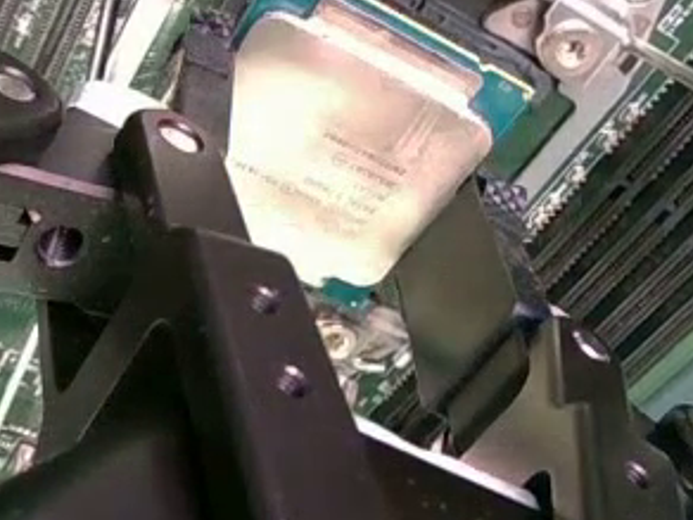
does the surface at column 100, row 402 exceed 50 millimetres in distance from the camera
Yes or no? yes
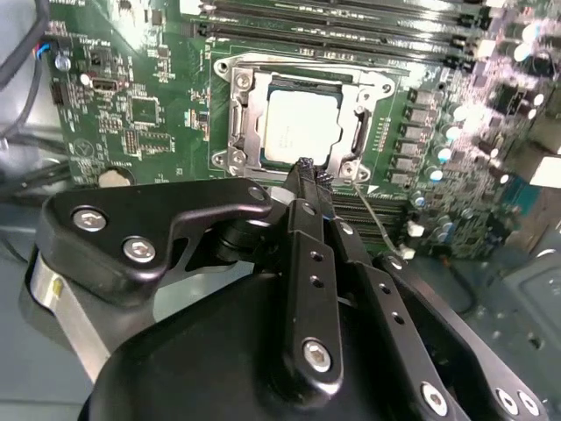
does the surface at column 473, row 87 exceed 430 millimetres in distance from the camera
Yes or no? no
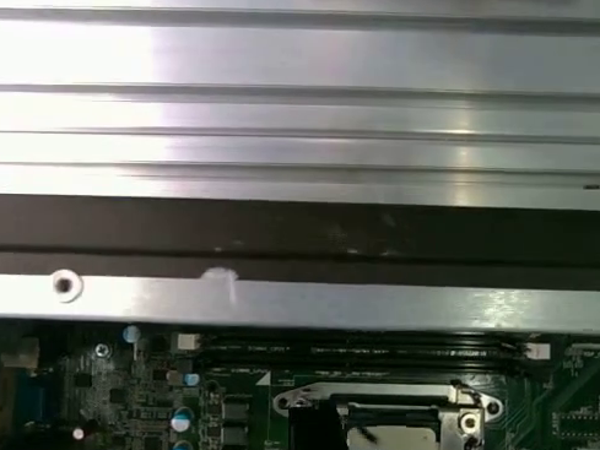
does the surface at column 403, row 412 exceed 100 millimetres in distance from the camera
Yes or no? yes
